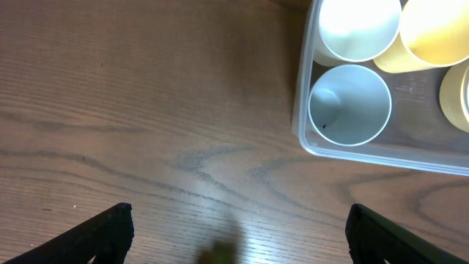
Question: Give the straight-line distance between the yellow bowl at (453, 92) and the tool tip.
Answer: 31.5 centimeters

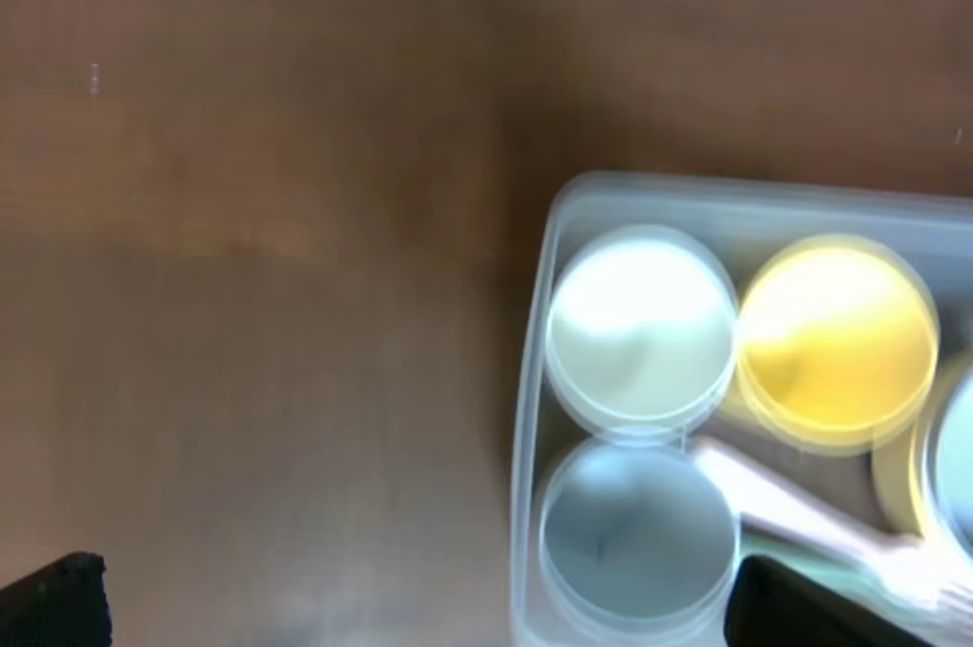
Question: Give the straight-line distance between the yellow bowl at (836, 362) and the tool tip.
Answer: 26.9 centimeters

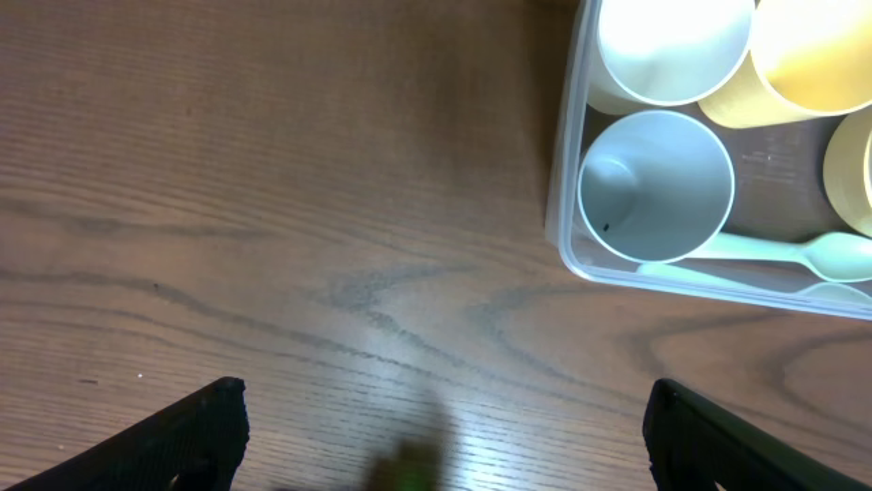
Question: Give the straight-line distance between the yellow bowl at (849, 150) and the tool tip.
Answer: 32.2 centimeters

